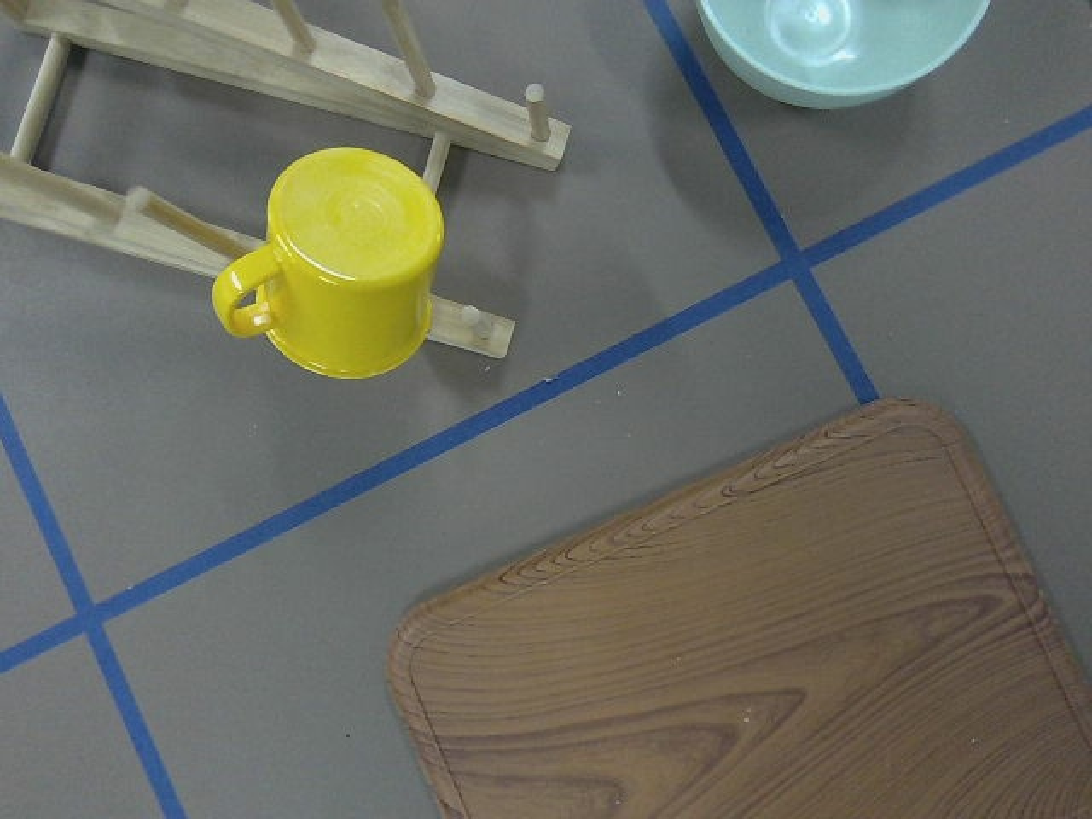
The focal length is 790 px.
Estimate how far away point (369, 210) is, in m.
0.30
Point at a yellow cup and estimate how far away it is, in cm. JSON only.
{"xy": [338, 280], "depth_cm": 29.0}
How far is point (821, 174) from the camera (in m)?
0.40
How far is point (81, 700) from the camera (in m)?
0.40
